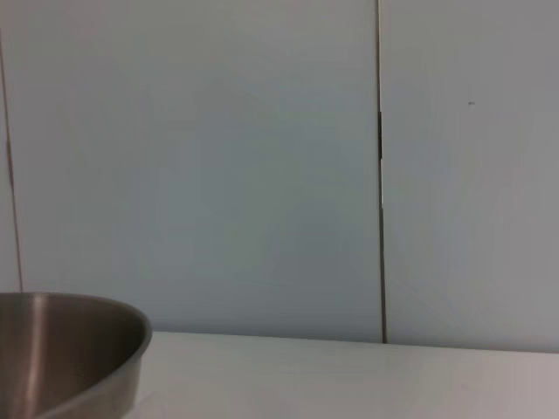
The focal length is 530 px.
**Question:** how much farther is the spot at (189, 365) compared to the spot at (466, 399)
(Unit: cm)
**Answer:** 7.8 cm

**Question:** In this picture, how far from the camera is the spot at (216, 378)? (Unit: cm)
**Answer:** 46.1 cm

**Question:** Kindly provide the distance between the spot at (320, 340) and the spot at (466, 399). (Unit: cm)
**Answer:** 15.7 cm

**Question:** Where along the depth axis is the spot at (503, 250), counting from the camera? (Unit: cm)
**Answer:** 47.0 cm

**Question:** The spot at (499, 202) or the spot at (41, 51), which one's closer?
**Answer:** the spot at (499, 202)

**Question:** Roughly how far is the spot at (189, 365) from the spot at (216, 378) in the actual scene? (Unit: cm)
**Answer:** 4.0 cm

